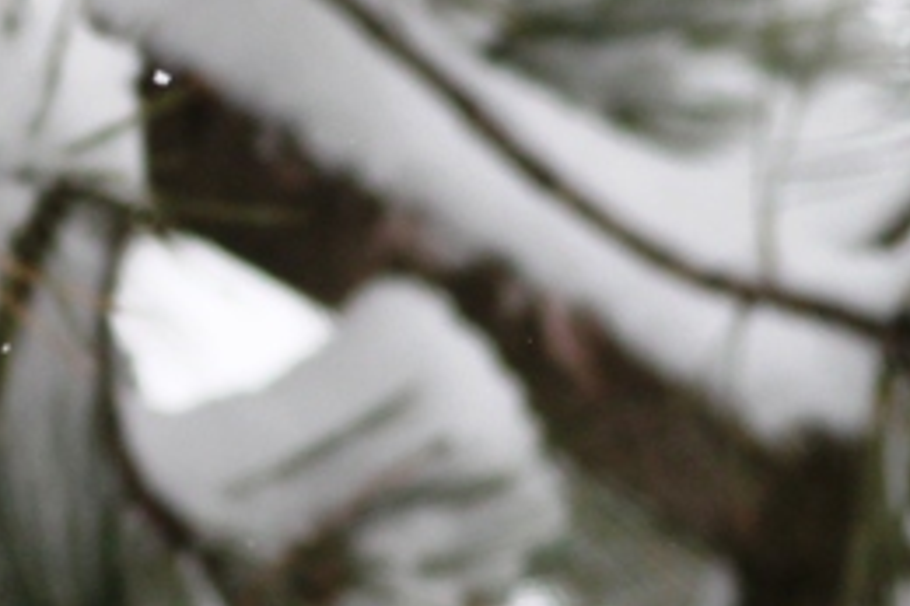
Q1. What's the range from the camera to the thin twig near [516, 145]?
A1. The thin twig near [516, 145] has a depth from the camera of 1.71 metres.

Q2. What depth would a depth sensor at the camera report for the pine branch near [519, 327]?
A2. The depth at the pine branch near [519, 327] is 1.84 metres.

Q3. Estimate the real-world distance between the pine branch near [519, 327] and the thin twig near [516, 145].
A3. distance from the pine branch near [519, 327] to the thin twig near [516, 145] is roughly 0.15 metres

